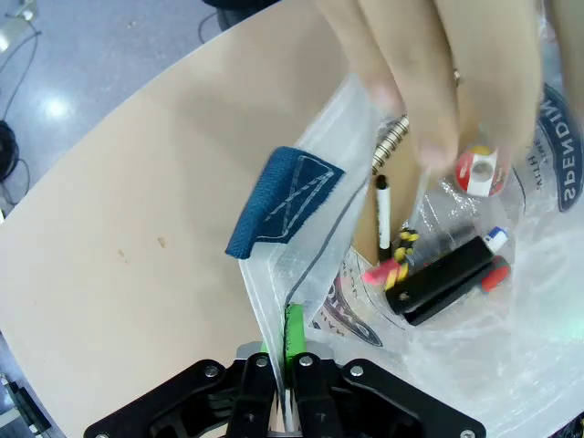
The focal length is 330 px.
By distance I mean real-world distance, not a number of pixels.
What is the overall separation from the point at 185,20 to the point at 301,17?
1283 mm

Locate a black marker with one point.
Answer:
(383, 214)

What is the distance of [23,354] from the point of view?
0.374 metres

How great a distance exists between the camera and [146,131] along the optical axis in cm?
38.1

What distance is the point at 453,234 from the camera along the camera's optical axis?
1.044ft

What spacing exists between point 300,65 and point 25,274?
49.5 cm

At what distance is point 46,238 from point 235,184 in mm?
293

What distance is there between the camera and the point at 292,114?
14.62 inches

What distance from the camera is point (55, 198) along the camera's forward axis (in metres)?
0.384

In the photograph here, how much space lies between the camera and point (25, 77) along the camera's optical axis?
1.377m

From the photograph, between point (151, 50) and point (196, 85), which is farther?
point (151, 50)

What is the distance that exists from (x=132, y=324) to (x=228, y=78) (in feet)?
1.088

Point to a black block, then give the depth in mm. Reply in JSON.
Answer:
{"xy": [442, 278], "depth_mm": 283}

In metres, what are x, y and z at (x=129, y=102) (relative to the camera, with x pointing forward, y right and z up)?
(0.385, -0.217, 0.161)

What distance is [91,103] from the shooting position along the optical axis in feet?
4.341

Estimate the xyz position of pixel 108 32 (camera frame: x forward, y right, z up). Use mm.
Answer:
(1344, -965, 1007)

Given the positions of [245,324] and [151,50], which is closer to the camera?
[245,324]

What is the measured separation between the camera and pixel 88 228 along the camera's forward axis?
0.380 metres

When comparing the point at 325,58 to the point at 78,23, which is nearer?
the point at 325,58
